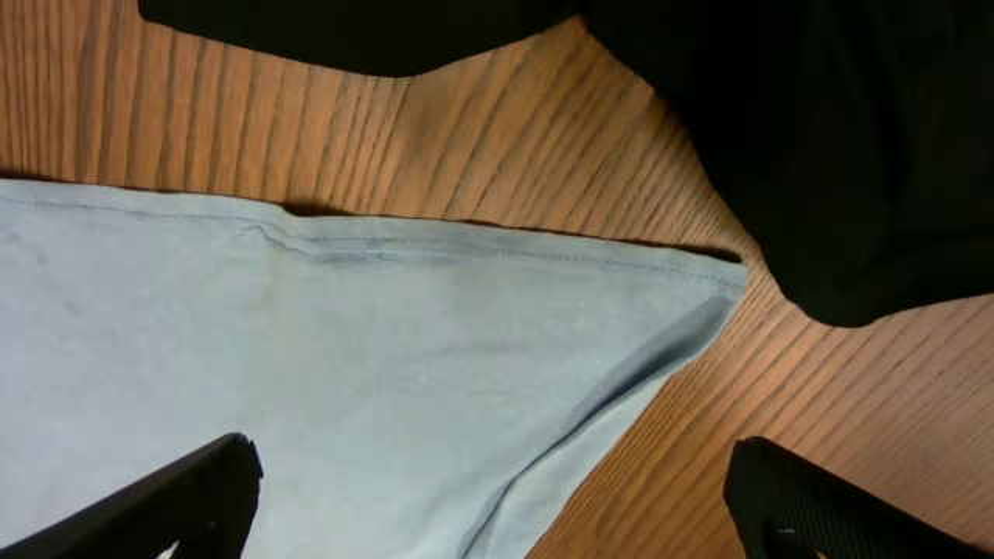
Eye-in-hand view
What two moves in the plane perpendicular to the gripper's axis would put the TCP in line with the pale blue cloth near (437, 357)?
Left by 26 mm, down by 58 mm.
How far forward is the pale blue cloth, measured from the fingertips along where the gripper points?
Approximately 122 mm.
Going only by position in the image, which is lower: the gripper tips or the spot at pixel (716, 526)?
The spot at pixel (716, 526).
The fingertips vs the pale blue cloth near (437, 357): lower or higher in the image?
Lower.
